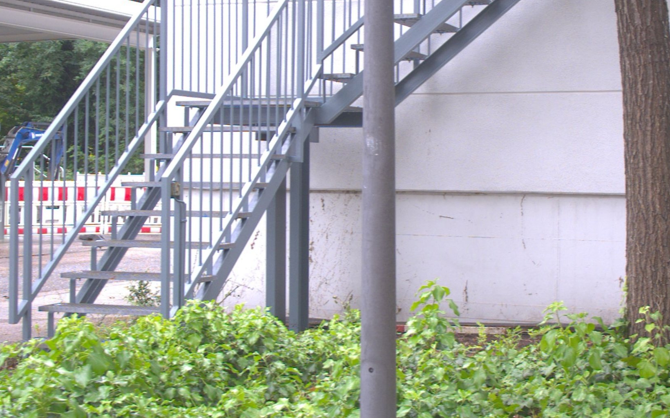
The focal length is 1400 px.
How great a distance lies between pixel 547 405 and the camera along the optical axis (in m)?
5.75

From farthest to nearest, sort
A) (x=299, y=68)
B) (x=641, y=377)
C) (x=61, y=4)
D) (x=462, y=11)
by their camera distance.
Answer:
(x=61, y=4), (x=299, y=68), (x=462, y=11), (x=641, y=377)

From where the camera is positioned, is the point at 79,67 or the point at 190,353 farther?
the point at 79,67

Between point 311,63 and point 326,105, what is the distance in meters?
0.36

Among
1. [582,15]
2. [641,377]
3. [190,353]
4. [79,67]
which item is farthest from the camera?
[79,67]

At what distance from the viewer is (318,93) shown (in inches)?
376

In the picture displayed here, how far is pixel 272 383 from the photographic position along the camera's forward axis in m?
7.16

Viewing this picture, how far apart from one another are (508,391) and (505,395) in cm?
61

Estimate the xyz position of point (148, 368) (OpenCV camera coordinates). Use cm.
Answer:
(-85, 72, 634)

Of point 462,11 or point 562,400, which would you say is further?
point 462,11

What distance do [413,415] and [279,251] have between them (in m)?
5.66

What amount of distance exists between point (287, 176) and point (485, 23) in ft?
6.73

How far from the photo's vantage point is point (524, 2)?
1020 centimetres

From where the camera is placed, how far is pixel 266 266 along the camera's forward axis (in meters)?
11.5

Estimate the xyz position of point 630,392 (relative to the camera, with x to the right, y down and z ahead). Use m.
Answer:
(1.21, 0.75, 5.73)

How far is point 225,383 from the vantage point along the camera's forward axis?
6.12 metres

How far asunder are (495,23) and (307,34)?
165 cm

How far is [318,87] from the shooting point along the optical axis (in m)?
9.63

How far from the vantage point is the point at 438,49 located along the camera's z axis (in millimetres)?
10675

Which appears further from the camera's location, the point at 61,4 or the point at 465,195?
the point at 61,4

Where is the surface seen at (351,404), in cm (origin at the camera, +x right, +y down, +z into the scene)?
(7, 81, 585)

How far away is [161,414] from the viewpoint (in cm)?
562

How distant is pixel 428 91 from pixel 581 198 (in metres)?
1.44
